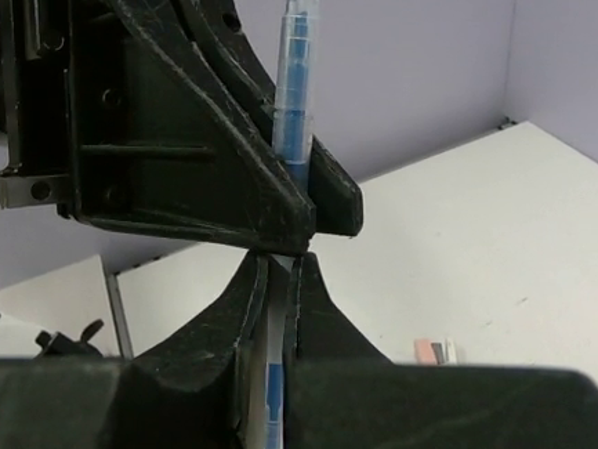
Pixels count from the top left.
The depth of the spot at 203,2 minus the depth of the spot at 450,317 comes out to -45 cm.
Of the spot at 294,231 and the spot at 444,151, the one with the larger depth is the spot at 444,151.
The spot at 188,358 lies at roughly 8 cm from the camera.
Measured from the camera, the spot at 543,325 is 59 cm away.
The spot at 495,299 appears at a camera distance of 63 cm.
